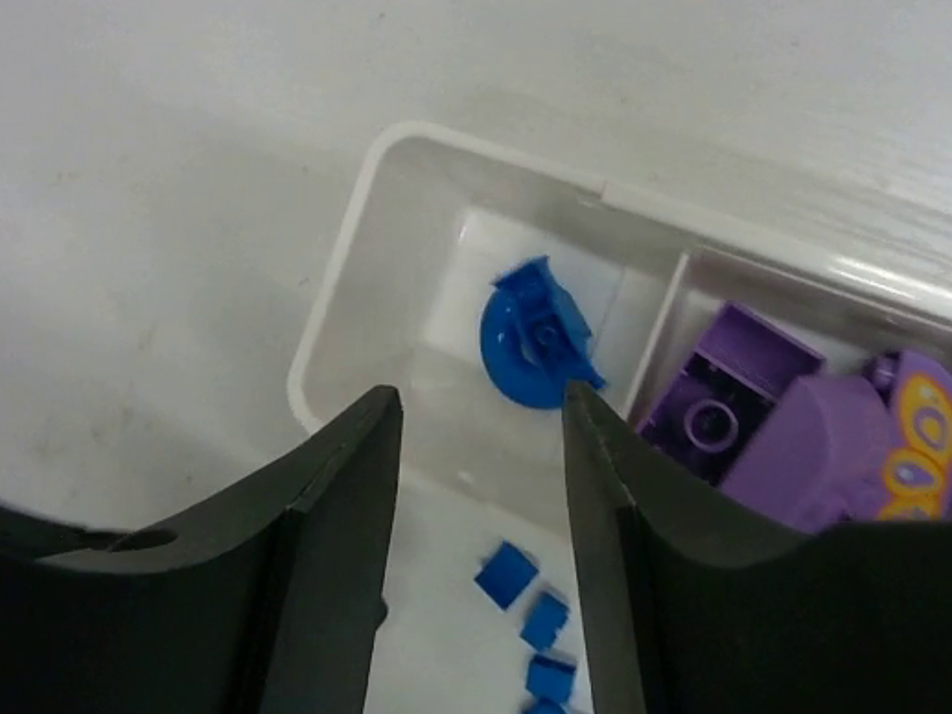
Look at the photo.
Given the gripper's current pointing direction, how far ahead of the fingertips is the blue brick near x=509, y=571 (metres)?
Approximately 0.010 metres.
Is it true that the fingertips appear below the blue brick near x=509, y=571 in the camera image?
No.
